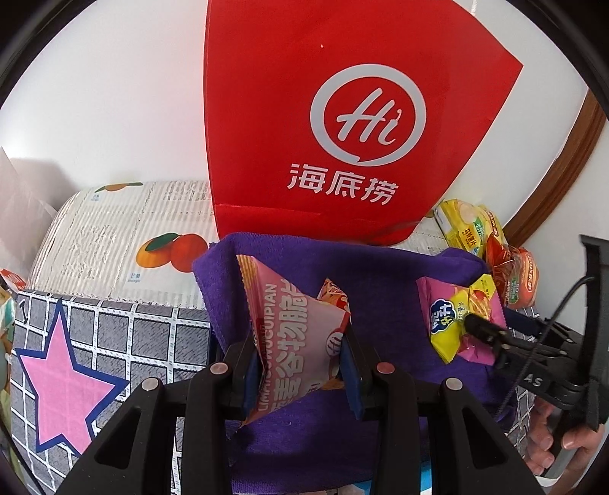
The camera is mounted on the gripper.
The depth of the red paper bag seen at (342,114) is 5.1 inches.
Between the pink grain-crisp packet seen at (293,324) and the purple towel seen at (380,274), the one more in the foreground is the pink grain-crisp packet.
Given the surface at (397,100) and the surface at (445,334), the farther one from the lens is the surface at (445,334).
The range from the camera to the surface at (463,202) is 11.7 inches.
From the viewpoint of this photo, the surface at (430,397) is 2.5 inches away.
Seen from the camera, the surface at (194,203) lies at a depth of 10.4 inches.
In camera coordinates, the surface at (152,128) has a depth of 8.2 inches.
